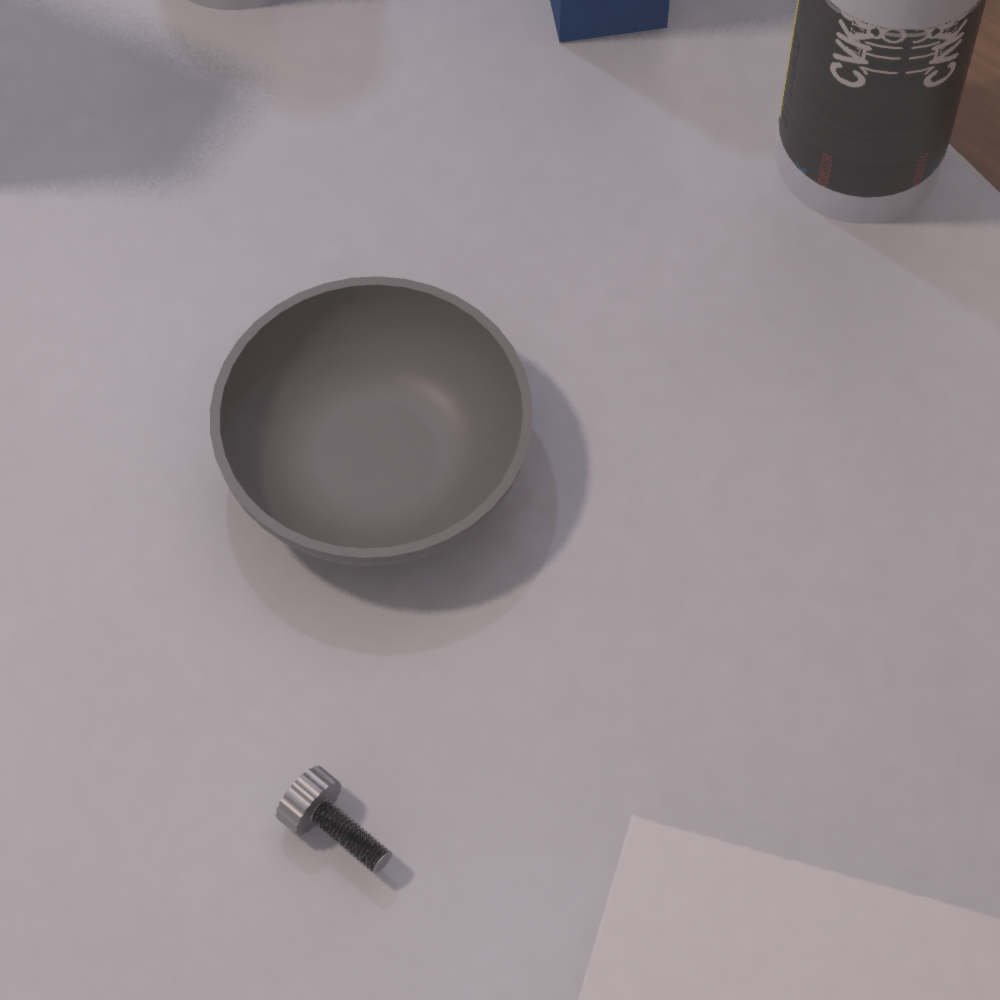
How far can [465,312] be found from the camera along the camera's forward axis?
0.778 meters

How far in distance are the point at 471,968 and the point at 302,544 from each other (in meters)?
0.130

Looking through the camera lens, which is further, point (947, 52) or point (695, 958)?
point (947, 52)

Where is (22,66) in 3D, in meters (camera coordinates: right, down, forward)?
(-0.160, -0.145, 0.859)

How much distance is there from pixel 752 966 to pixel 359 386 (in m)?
0.231

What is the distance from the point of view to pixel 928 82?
76.6 cm

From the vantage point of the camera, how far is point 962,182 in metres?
0.836

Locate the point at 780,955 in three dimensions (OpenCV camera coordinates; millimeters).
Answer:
(73, 118, 667)

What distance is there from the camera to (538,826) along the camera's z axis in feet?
2.406

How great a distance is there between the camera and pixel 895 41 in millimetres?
745

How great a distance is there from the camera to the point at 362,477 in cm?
78.1

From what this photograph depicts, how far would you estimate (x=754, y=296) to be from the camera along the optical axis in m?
0.816

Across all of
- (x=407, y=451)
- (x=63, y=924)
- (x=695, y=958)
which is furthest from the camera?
(x=407, y=451)

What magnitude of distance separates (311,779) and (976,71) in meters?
0.338

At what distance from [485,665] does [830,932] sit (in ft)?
0.463

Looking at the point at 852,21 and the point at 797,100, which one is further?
the point at 797,100

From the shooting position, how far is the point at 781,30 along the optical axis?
0.865 meters

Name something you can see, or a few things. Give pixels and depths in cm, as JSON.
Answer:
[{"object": "bolt", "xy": [321, 811], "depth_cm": 72.2}]
